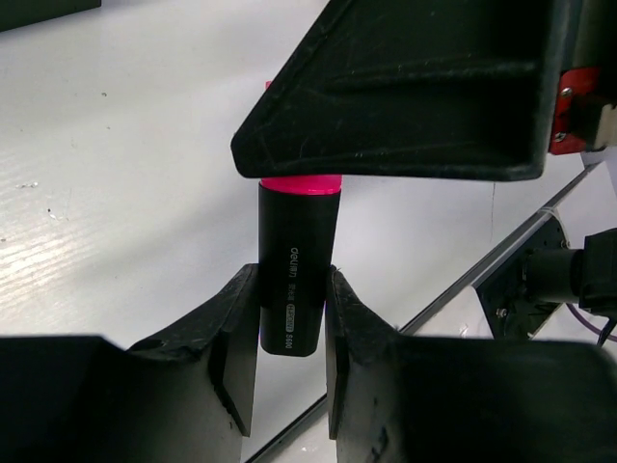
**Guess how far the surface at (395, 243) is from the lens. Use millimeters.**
The depth of the surface at (395, 243) is 374mm.

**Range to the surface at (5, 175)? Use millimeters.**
The range from the camera to the surface at (5, 175) is 220mm.

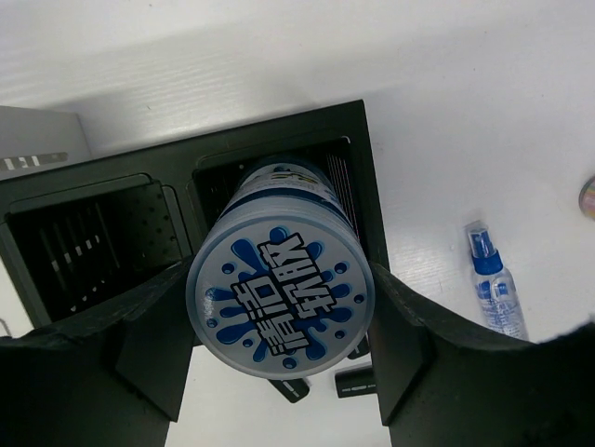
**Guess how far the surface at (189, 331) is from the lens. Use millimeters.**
The depth of the surface at (189, 331) is 125mm.

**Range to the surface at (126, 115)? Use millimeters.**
The range from the camera to the surface at (126, 115) is 285mm.

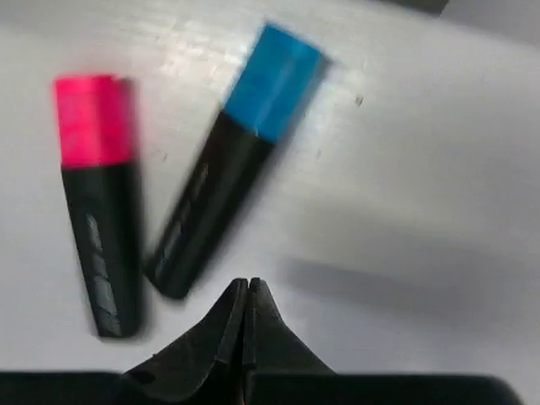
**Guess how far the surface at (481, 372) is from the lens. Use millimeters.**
The depth of the surface at (481, 372) is 171mm.

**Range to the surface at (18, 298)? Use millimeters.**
The range from the camera to the surface at (18, 298) is 207mm.

